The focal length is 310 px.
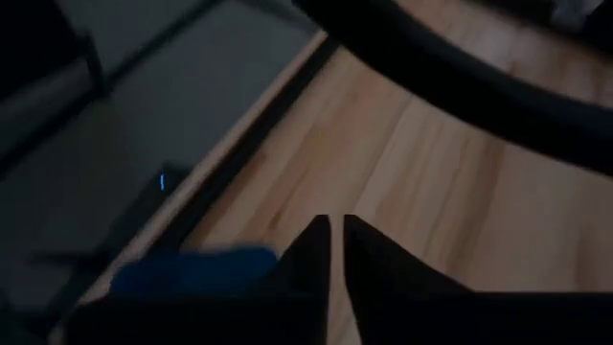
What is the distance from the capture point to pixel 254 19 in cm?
168.6

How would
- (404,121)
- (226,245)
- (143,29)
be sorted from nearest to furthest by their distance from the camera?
(226,245), (404,121), (143,29)

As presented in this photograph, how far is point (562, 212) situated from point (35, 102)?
1.79 meters

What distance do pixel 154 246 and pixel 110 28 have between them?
67.77 inches

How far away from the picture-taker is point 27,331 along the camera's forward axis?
0.729 ft

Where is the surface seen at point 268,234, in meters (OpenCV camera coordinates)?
(-0.041, 0.061, 0.320)

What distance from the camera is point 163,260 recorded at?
249 millimetres

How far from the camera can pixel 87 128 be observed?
1285 mm

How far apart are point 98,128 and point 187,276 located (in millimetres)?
1317

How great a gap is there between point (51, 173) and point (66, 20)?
2.005 feet

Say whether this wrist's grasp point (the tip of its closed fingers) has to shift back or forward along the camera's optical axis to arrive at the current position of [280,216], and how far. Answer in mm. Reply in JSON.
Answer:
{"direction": "forward", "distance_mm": 220}

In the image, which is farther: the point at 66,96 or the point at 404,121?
the point at 66,96

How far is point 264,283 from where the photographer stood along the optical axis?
61 mm

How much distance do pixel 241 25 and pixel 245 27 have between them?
25 mm

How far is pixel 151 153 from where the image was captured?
1.26m

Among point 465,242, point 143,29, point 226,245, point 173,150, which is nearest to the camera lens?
point 226,245

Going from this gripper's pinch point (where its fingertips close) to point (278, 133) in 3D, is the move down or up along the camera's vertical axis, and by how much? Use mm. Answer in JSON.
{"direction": "up", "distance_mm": 70}

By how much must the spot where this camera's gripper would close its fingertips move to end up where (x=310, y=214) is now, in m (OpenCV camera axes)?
(-0.008, 0.023, 0.226)

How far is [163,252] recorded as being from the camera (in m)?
0.29

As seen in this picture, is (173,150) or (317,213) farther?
(173,150)

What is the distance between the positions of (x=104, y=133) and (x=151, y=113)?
20.1cm

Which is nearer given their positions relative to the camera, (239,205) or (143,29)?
(239,205)

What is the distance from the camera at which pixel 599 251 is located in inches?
14.06

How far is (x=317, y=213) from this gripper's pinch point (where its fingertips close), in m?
0.23

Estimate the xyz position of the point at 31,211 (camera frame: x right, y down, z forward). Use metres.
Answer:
(-1.006, 0.131, 1.113)

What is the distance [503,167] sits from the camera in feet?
1.30

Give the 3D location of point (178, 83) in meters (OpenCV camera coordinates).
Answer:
(-0.604, -0.425, 1.434)
